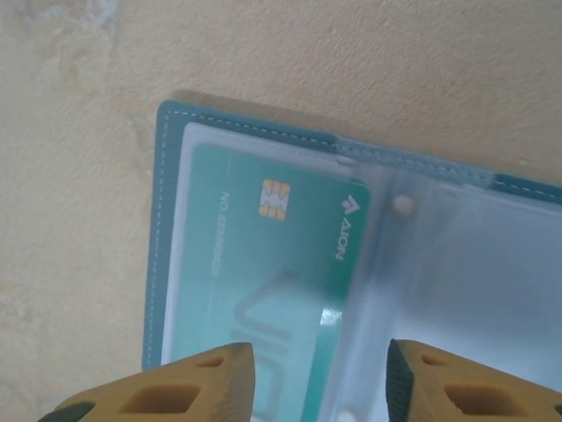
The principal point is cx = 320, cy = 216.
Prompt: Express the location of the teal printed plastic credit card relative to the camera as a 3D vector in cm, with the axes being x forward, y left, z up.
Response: 12.1, 1.6, -0.4

